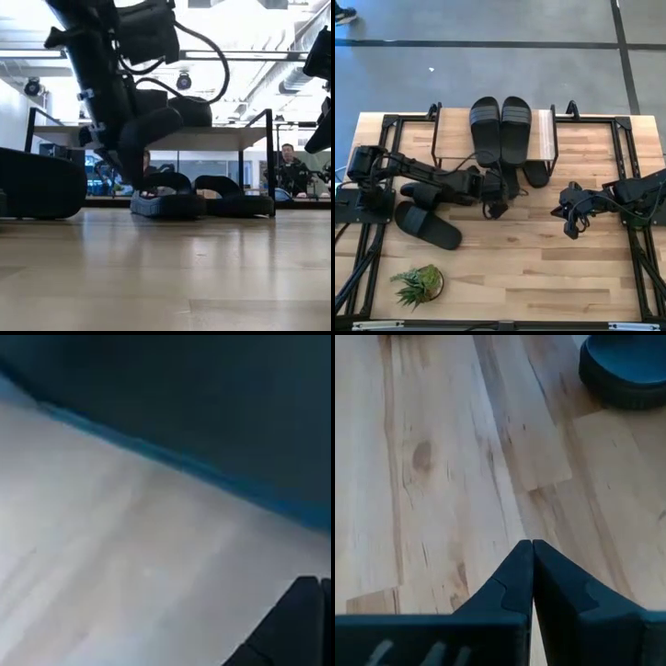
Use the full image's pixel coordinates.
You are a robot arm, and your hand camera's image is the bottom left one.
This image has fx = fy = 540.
distance from camera to the slide located at (275, 375)?
A) 8.6 cm B) 14.3 cm

B

Need depth of pixel (260, 542) from the camera.
A) 67.6 cm B) 144.6 cm C) 14.8 cm D) 31.6 cm

C

What depth does the camera see pixel (152, 425) at?
A) 14.8 cm B) 20.9 cm C) 29.6 cm

A

Estimate the camera's range to pixel (48, 446).
A) 17.2 cm B) 11.4 cm C) 5.1 cm D) 7.6 cm

A

Tell me the distance from the viewpoint to pixel (78, 349).
A) 10.0 cm B) 15.1 cm

B

